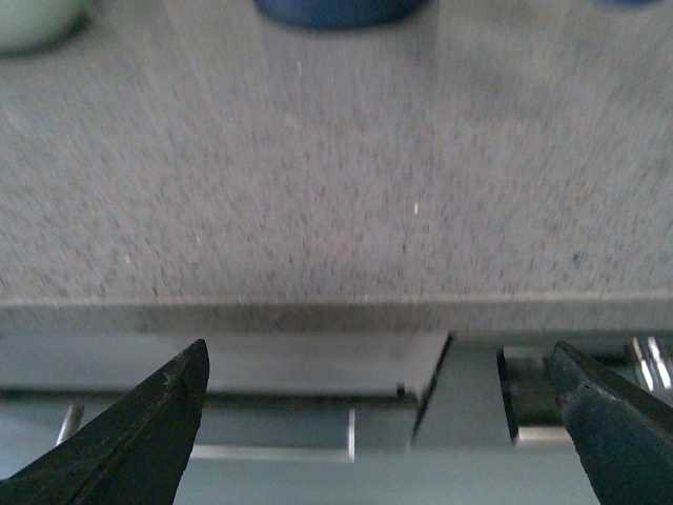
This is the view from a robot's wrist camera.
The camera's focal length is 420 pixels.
fingers to the green bowl at x=32, y=21 forward along the gripper's pointing direction ... 266 mm.
the green bowl at x=32, y=21 height off gripper centerline, wrist view ... Up: 67 mm.
the green bowl at x=32, y=21 offset from gripper (L/R) ... Left: 227 mm.
